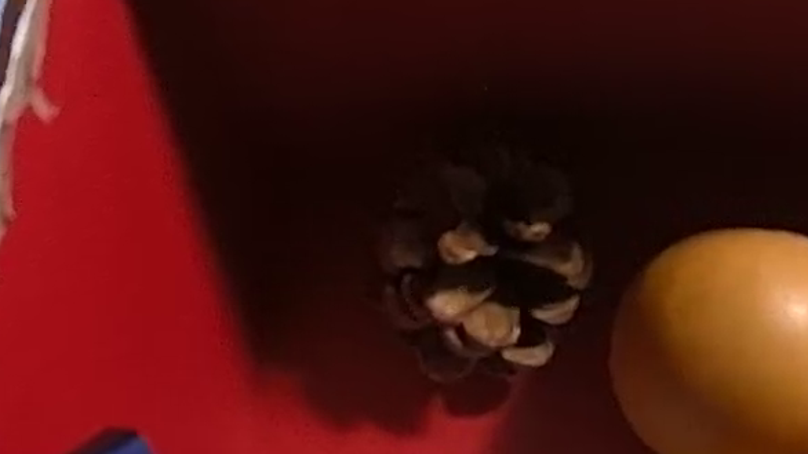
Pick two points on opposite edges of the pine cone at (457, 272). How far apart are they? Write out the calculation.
Actual span ≈ 4.5 cm
Edge pixels: (382, 295), (573, 238)
Span in the image = √((573 - 382)² + (295 - 238)²) = 199 px
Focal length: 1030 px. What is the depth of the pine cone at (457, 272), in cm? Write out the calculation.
Depth = focal length · actual span / span in the image = 1030 · 4.5 / 199 = 23.3 cm
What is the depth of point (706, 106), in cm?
23.0
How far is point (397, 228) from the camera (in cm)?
23.1
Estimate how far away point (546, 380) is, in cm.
24.7
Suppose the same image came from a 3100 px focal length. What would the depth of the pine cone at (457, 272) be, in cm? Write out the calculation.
Depth = focal length · actual span / span in the image = 3100 · 4.5 / 199 = 70.1 cm
